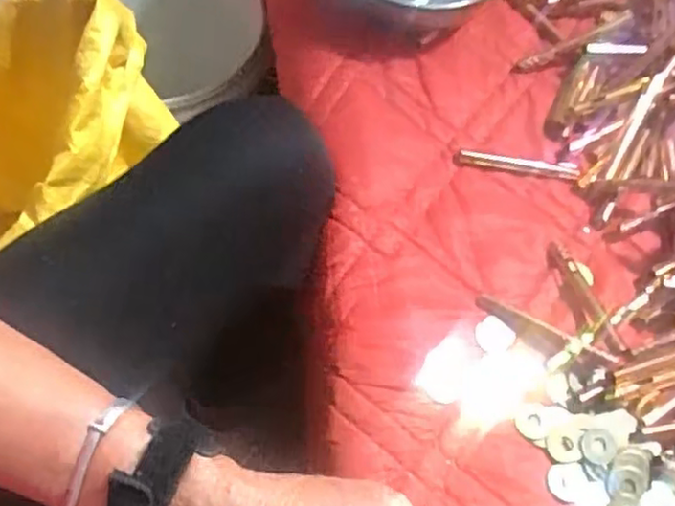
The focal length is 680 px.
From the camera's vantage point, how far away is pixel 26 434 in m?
0.299

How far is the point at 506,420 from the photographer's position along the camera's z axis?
16.08 inches

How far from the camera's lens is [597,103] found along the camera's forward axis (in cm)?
52.3

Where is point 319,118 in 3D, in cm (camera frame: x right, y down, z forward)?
(-1.4, -9.8, 51.0)

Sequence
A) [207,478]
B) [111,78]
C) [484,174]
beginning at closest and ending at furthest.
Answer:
[207,478]
[484,174]
[111,78]

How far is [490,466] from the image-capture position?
39.4 centimetres

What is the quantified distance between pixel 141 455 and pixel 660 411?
313 mm

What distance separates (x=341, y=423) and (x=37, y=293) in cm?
21.7

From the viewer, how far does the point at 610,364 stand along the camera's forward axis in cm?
41.8

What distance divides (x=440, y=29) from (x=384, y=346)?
0.277 m

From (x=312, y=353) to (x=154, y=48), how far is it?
2.597 ft

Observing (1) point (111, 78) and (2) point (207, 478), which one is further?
(1) point (111, 78)

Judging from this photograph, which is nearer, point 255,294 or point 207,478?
point 207,478

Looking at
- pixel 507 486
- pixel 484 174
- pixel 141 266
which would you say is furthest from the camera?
pixel 484 174

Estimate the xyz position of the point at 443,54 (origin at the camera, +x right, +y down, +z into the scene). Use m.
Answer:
(0.084, -0.156, 0.554)

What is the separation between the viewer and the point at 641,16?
0.554 m

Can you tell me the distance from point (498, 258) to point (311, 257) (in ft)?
0.422

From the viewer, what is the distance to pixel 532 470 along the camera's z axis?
396 millimetres

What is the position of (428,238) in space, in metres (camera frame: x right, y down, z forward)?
(0.062, -0.009, 0.471)

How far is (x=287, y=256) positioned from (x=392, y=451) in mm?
144

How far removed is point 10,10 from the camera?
0.589 m

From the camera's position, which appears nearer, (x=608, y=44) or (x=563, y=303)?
(x=563, y=303)

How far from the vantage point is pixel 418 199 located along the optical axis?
1.597ft
